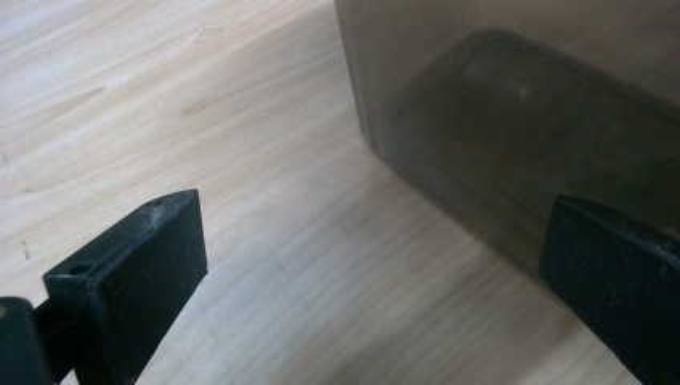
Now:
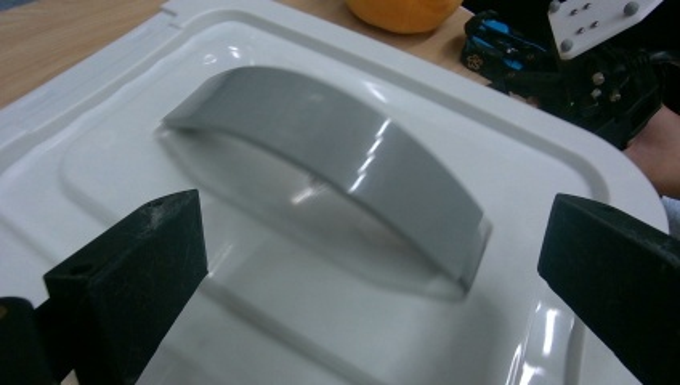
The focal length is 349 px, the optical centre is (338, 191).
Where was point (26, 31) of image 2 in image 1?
out of view
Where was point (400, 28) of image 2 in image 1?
out of view
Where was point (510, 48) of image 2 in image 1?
out of view
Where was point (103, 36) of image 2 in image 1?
out of view
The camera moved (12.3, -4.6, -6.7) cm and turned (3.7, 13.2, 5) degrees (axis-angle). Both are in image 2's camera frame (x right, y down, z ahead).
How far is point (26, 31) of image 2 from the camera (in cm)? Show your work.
Match in image 1: out of view, so can't triangulate
Estimated depth ≈ 35.6 cm
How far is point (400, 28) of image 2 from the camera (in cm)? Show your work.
Match in image 1: out of view, so can't triangulate
Estimated depth ≈ 37.6 cm
